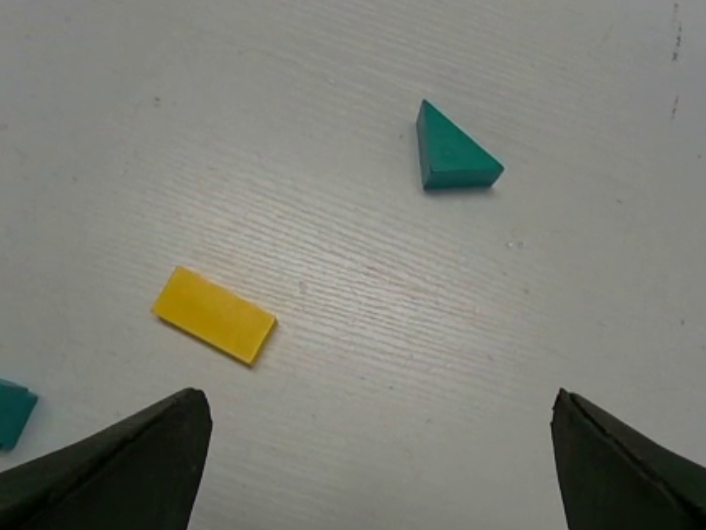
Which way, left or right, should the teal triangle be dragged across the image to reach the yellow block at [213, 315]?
left
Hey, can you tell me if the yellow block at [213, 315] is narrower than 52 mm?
yes
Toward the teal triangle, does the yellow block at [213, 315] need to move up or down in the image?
up
